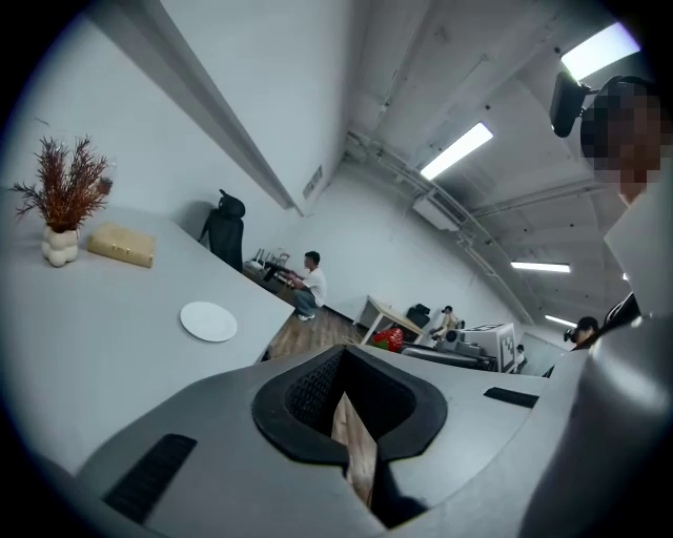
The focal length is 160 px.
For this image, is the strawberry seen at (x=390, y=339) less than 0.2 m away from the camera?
Yes
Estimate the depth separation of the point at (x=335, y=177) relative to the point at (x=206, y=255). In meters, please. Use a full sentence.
The offset in depth of the point at (x=335, y=177) relative to the point at (x=206, y=255) is 2.34 m.
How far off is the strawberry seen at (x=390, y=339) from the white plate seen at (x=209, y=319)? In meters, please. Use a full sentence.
A string stretched from the white plate seen at (x=209, y=319) to the strawberry seen at (x=390, y=339) would measure 0.44 m.
